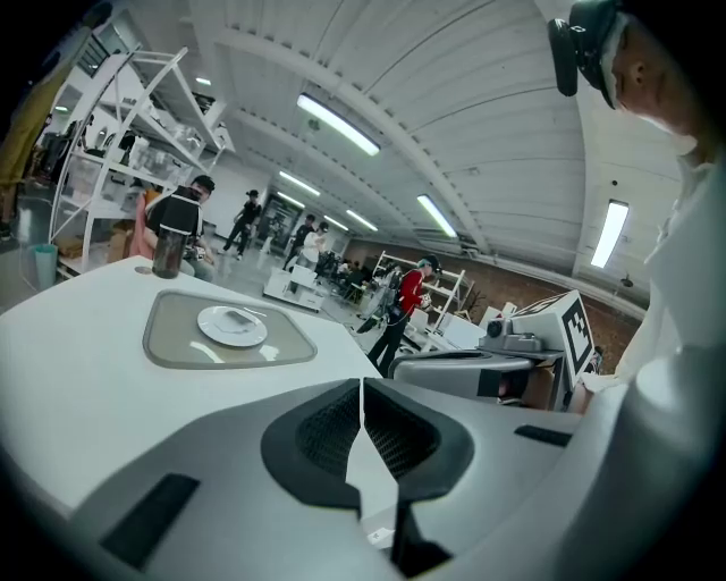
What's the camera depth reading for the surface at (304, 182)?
4.18m

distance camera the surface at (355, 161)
2.91m

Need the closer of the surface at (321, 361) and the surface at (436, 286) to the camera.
the surface at (321, 361)

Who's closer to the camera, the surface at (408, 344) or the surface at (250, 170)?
the surface at (408, 344)

